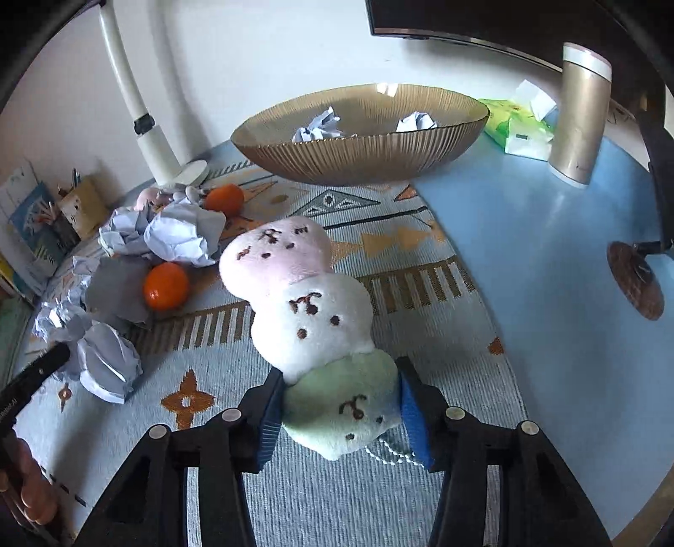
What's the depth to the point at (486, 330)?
0.126m
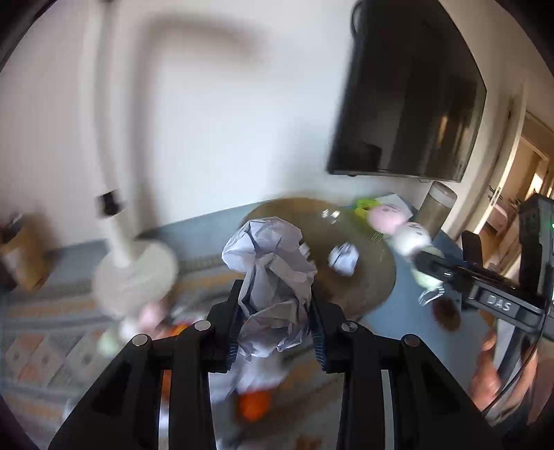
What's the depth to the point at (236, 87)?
0.278m
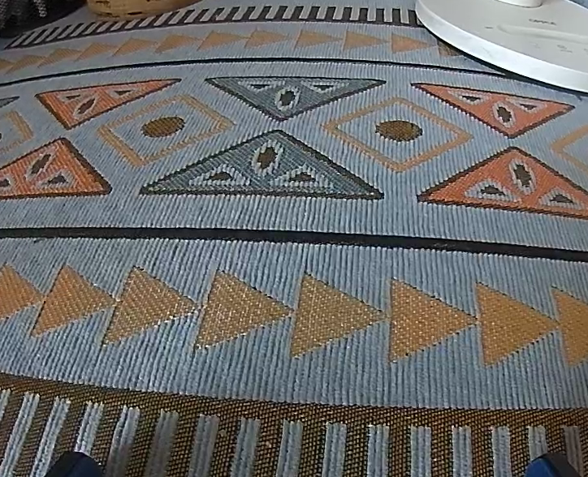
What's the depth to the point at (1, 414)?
0.114m
